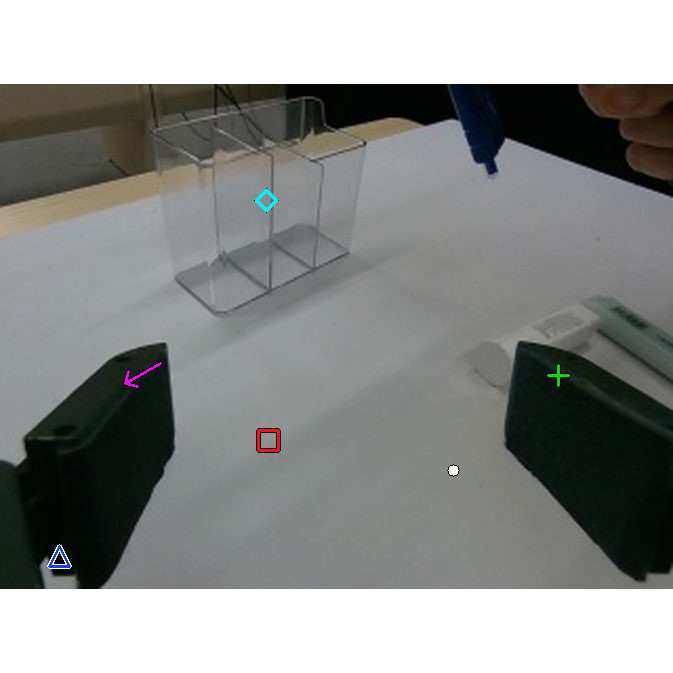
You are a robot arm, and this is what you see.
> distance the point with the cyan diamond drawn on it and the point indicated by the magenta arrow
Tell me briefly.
It comes to 0.209 meters.
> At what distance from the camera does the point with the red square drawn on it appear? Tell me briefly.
About 0.226 meters.
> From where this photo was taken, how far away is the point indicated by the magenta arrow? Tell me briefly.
Approximately 0.075 meters.
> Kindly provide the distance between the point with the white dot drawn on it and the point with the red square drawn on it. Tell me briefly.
About 0.092 meters.
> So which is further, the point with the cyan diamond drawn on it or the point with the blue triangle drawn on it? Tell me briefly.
I'd go with the point with the cyan diamond drawn on it.
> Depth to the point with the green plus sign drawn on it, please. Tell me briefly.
I'd estimate 0.085 meters.
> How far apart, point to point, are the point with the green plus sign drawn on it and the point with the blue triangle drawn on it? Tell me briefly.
Best guess: 0.087 meters.
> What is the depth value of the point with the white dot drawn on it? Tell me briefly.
Looks like 0.226 meters.
